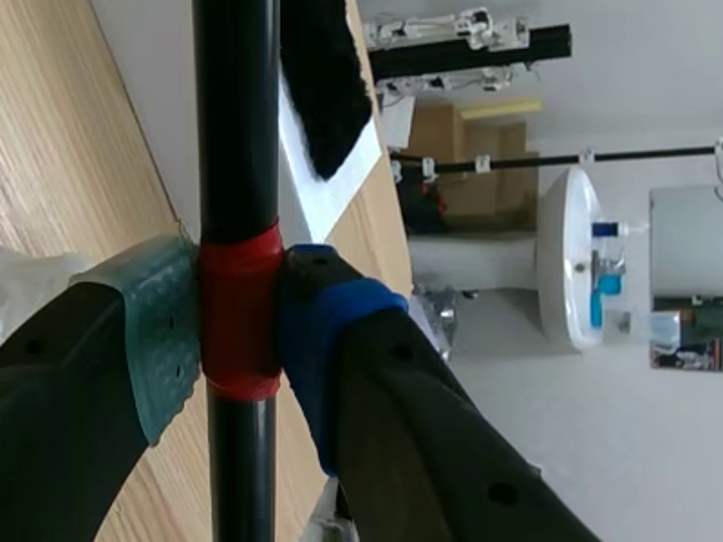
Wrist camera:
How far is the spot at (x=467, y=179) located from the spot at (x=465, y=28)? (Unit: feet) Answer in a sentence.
Between the spot at (x=467, y=179) and the spot at (x=465, y=28), the distance is 2.9 feet.
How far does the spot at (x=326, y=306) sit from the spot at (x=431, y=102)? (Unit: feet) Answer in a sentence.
Between the spot at (x=431, y=102) and the spot at (x=326, y=306), the distance is 7.9 feet.
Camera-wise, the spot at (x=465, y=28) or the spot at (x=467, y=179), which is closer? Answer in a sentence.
In this photo, of the spot at (x=465, y=28) and the spot at (x=467, y=179), the one closer to the camera is the spot at (x=465, y=28).
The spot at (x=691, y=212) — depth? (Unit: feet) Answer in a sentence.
Seen from the camera, the spot at (x=691, y=212) lies at a depth of 8.0 feet.
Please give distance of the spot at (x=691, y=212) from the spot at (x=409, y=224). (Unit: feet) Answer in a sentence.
The spot at (x=409, y=224) lies at a distance from the spot at (x=691, y=212) of about 3.1 feet.
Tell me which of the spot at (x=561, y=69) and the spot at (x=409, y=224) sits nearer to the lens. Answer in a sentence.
Comparing how far the spot at (x=561, y=69) and the spot at (x=409, y=224) are from the camera, the nearer is the spot at (x=561, y=69).
